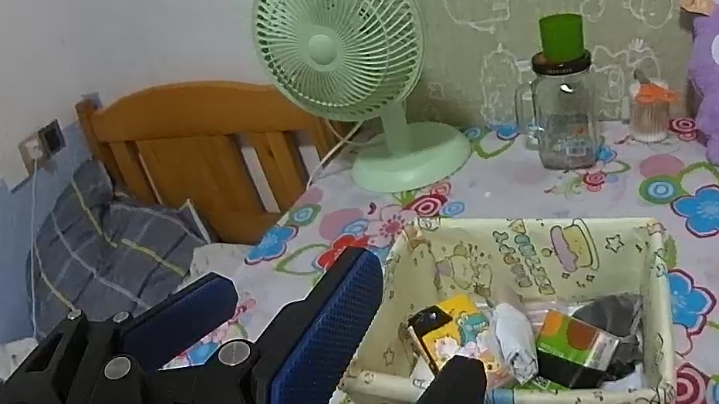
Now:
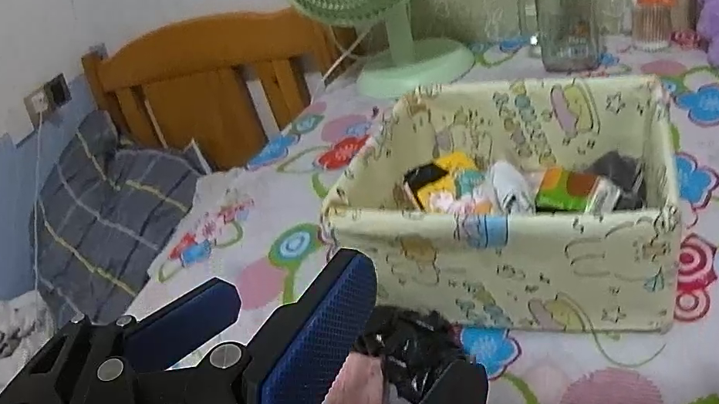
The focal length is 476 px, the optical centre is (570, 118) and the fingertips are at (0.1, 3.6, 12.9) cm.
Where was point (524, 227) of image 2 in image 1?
[530, 403]
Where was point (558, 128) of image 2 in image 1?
[558, 263]
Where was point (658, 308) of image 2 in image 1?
out of view
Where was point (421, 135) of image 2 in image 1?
[422, 266]
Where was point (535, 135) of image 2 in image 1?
[534, 269]
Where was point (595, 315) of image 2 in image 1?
out of view
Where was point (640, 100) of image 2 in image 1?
[639, 241]
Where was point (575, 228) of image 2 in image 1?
out of view
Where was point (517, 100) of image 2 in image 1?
[516, 238]
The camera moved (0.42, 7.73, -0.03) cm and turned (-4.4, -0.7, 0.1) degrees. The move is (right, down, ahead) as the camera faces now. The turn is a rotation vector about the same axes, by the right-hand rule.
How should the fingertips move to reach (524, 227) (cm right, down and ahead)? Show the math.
Match in image 1: (530, 403)
Lens distortion: too large to triangulate
Depth: about 22.0 cm
Right of the camera = (x - centre x) * depth / focal length = (524 - 570) * 22.0 / 476 = -2.1 cm
Down from the camera = (y - centre y) * depth / focal length = (227 - 118) * 22.0 / 476 = 5.0 cm
Offset = (right, down, depth) - fingertips = (-2.1, 5.0, 22.0) - (0.1, 3.6, 12.9) = (-2.2, 1.4, 9.1) cm
Between the fingers? no
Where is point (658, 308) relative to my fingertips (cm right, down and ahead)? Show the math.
Match in image 1: out of view, so can't triangulate
Depth: about 24.7 cm
Right of the camera: about 4.9 cm
Down from the camera: about 10.6 cm
Offset = (right, down, depth) - fingertips = (4.9, 10.6, 24.7) - (0.1, 3.6, 12.9) = (4.8, 7.0, 11.8) cm
Between the fingers? no
